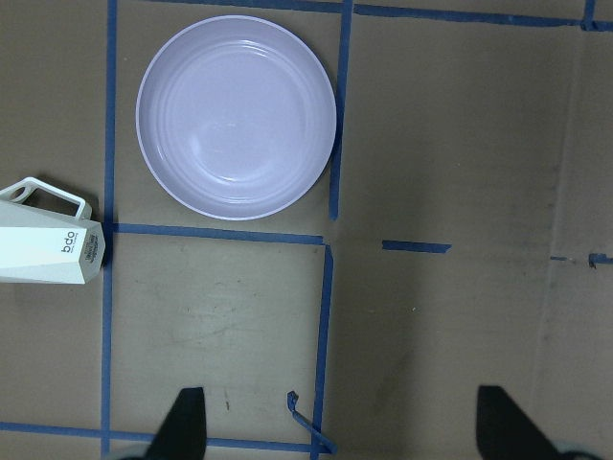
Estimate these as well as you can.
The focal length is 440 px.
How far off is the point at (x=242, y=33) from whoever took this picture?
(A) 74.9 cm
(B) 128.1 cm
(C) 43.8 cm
(C) 43.8 cm
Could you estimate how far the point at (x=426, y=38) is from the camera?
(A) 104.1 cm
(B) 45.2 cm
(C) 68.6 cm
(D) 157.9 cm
(B) 45.2 cm
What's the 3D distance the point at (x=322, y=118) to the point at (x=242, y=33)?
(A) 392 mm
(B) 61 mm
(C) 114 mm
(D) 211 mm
(C) 114 mm
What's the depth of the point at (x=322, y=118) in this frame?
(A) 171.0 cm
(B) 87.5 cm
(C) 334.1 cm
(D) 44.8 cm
(D) 44.8 cm
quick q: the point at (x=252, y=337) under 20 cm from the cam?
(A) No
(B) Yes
(A) No
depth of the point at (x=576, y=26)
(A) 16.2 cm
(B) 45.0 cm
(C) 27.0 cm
(B) 45.0 cm
